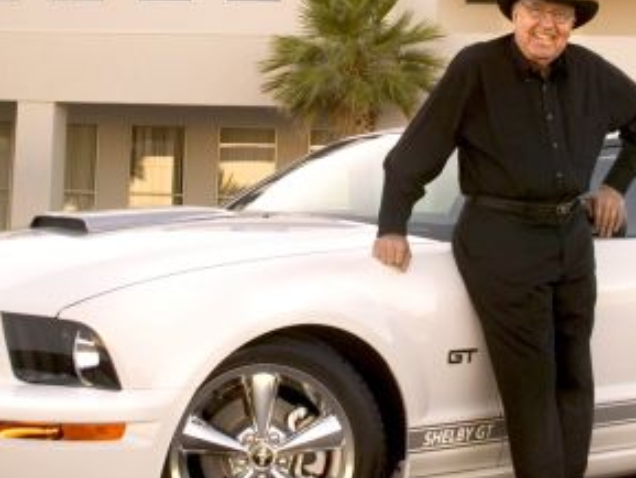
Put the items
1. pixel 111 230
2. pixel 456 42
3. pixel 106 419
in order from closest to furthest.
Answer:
pixel 106 419
pixel 111 230
pixel 456 42

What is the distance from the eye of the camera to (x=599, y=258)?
4.50 m

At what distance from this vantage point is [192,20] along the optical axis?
2491 cm

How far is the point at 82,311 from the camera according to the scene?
3701 millimetres

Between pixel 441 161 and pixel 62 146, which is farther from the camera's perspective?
pixel 62 146

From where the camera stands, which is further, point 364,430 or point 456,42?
point 456,42

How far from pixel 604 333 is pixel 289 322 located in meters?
1.20

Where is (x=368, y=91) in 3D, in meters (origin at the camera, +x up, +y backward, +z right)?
(2.15, -19.33, 0.74)

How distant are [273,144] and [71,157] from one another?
13.1ft

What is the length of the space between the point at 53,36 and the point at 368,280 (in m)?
19.1

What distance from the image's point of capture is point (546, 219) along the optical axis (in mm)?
4056

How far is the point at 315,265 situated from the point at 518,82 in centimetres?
85

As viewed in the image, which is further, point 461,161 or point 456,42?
point 456,42

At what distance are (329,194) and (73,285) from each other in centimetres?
141

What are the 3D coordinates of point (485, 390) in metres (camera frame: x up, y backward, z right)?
(-0.49, -4.30, 0.54)

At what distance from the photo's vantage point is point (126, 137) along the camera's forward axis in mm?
25433

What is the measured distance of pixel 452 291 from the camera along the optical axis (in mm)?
4220

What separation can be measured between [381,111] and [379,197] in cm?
1552

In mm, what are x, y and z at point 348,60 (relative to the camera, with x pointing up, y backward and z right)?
(2620, -19443, 452)

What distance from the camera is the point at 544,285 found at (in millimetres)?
4024

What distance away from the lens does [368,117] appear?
19.9 metres

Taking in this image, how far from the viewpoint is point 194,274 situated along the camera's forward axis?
385 centimetres

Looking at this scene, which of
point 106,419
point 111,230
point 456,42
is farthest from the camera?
point 456,42
